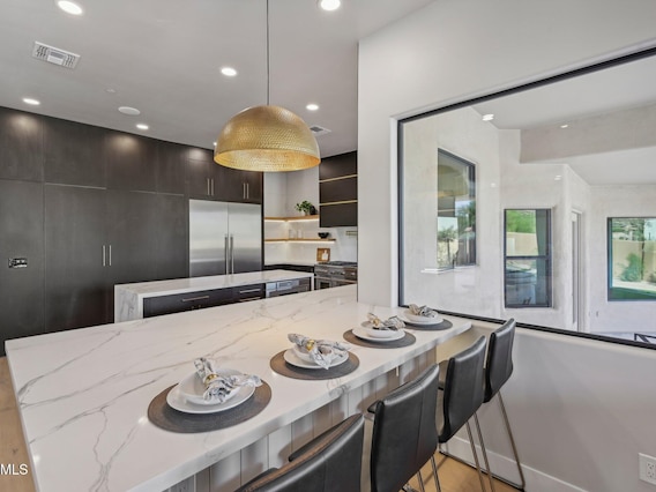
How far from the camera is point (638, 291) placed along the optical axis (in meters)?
1.89

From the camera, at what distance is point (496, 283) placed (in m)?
2.53

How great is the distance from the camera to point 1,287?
3.69 metres

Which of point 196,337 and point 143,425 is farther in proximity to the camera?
point 196,337

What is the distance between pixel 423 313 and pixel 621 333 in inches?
37.3

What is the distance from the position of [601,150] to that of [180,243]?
4984 mm

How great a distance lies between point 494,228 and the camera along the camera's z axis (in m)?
2.58

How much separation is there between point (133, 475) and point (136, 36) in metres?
2.82

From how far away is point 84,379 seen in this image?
45.9 inches

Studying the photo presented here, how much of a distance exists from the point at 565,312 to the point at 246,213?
4887 mm

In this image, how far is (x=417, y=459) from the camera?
45.8 inches

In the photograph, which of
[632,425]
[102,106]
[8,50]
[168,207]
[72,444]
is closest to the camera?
[72,444]

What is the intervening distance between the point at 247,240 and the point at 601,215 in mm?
4921

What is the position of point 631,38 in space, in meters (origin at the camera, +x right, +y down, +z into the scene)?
(1.32, -0.91, 1.53)

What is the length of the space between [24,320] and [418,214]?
4607mm

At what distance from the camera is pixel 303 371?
4.17ft

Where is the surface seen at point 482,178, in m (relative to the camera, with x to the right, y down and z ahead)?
(1.23, -0.54, 2.74)

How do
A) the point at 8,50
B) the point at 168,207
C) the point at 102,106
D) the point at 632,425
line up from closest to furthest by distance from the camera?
the point at 632,425 < the point at 8,50 < the point at 102,106 < the point at 168,207

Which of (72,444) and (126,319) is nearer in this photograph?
(72,444)

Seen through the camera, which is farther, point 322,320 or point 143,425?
point 322,320

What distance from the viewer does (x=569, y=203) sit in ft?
7.40

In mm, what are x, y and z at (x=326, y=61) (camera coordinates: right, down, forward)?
(-19, -1536, 2806)

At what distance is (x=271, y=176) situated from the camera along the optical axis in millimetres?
6789
